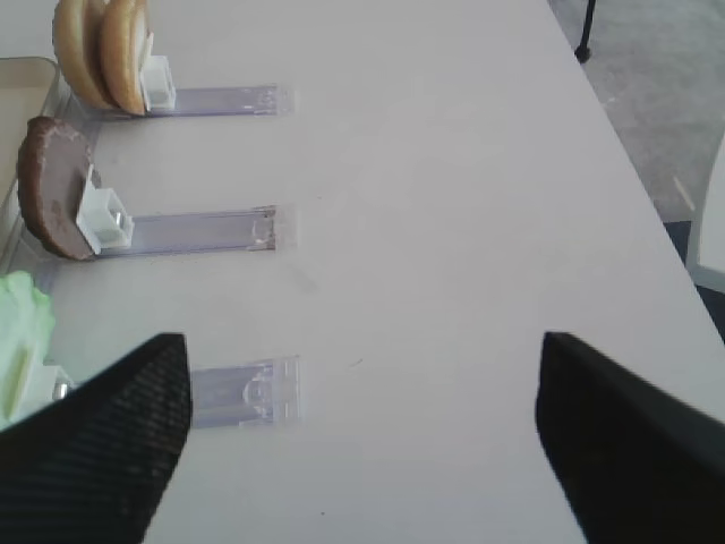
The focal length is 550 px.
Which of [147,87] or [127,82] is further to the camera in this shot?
[147,87]

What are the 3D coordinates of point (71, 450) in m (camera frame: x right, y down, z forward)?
(-0.040, 0.027, 0.076)

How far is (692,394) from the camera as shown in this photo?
0.337 m

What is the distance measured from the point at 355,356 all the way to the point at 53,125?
0.231m

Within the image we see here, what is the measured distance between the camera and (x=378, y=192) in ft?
1.413

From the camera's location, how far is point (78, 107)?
1.589 feet

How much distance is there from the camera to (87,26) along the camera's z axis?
40.8 cm

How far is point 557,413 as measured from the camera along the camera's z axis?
0.112m

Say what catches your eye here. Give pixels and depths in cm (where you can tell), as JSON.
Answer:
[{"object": "loose green leaf", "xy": [23, 329], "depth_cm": 28.1}, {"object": "spare patty", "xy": [51, 187], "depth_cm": 32.7}, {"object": "clear racks", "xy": [244, 391]}]

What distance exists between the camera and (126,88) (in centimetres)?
42.7

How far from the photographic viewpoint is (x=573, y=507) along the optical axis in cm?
10.6

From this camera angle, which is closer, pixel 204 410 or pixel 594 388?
pixel 594 388

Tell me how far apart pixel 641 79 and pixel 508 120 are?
5.288 feet

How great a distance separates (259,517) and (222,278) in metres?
0.156

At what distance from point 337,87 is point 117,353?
0.297 metres

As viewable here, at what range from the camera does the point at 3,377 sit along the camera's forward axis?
26.4 cm

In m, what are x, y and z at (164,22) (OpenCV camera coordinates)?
(-0.204, -0.236, 0.566)

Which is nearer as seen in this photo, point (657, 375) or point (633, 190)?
point (657, 375)
